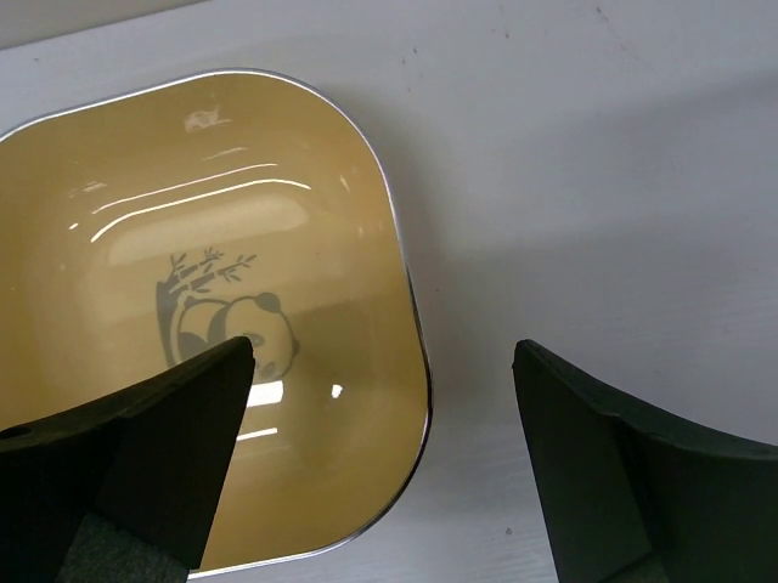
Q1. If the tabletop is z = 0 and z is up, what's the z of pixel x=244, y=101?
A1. 25 mm

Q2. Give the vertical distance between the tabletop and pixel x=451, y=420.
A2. 0 mm

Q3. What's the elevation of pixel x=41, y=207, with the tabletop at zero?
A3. 16 mm

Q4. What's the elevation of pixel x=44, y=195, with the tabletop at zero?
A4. 18 mm

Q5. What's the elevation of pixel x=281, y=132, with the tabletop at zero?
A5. 16 mm

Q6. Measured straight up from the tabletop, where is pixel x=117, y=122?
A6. 25 mm

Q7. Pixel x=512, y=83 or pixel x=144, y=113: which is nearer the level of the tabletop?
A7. pixel x=512, y=83

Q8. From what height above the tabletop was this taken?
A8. 167 mm

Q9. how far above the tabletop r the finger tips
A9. 19 mm

